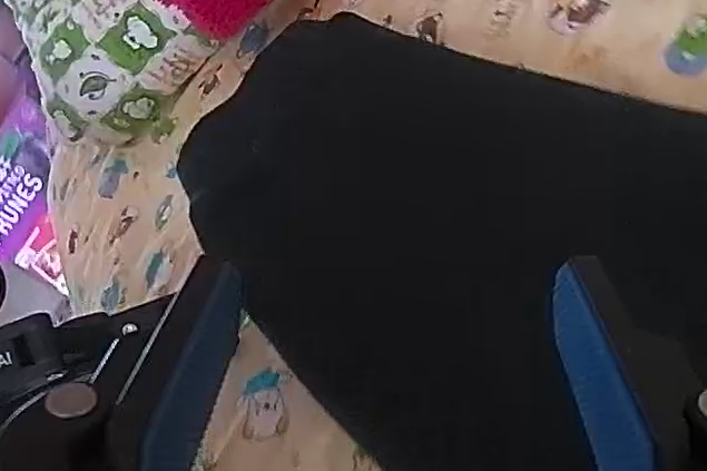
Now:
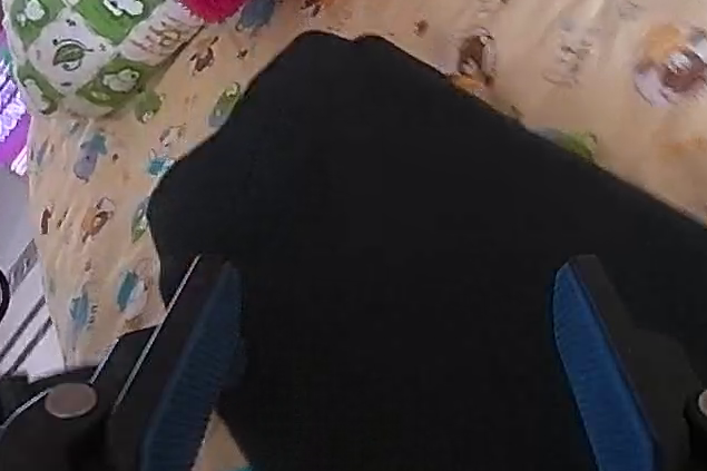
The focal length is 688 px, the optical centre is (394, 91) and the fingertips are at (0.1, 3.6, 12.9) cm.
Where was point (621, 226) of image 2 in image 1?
[556, 124]
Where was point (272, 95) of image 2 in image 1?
[272, 64]
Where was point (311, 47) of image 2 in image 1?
[299, 30]
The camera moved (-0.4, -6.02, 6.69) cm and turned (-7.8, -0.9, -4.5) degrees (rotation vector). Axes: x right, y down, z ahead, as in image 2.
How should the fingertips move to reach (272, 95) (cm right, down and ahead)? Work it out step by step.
Same point in image 1: (272, 64)
Lens distortion: small
With the camera's turn undone = (272, 64) rotated by (7.8, 0.9, 4.5) degrees = (288, -40)
Disparity in y = -40 − 95 = -135 px
Pixels from centre = -40 − 91 = -131 px
Depth = (focal length × move down − pixels from centre × move ahead) ÷ disparity = (688 × (-6.02) − (-131) × 6.69) ÷ (-135) = (-4141.76 − (-876.39)) ÷ (-135) = -3265.37 ÷ (-135) = 24.2 cm
Right of the camera = (x − centre x) × depth ÷ focal length = (272 − 394) × 24.2 ÷ 688 = -4.3 cm
Down from the camera = (y − centre y) × depth ÷ focal length = (95 − 91) × 24.2 ÷ 688 = 0.1 cm
From the fingertips = (right, down, depth) − fingertips = (-4.3, 0.1, 24.2) − (0.1, 3.6, 12.9) = (-4.4, -3.5, 11.3) cm
Would the fingertips close on that exact spot? no
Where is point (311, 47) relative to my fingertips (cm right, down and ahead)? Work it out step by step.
Same point in image 1: (299, 30)
Lens distortion: small
With the camera's turn undone = (299, 30) rotated by (7.8, 0.9, 4.5) degrees = (317, -73)
Disparity in y = -73 − 47 = -120 px
Pixels from centre = -73 − 91 = -164 px
Depth = (focal length × move down − pixels from centre × move ahead) ÷ disparity = (688 × (-6.02) − (-164) × 6.69) ÷ (-120) = (-4141.76 − (-1097.16)) ÷ (-120) = -3044.6 ÷ (-120) = 25.4 cm
Right of the camera = (x − centre x) × depth ÷ focal length = (311 − 394) × 25.4 ÷ 688 = -3.1 cm
Down from the camera = (y − centre y) × depth ÷ focal length = (47 − 91) × 25.4 ÷ 688 = -1.6 cm
From the fingertips = (right, down, depth) − fingertips = (-3.1, -1.6, 25.4) − (0.1, 3.6, 12.9) = (-3.2, -5.2, 12.5) cm
Would the fingertips close on that exact spot? no
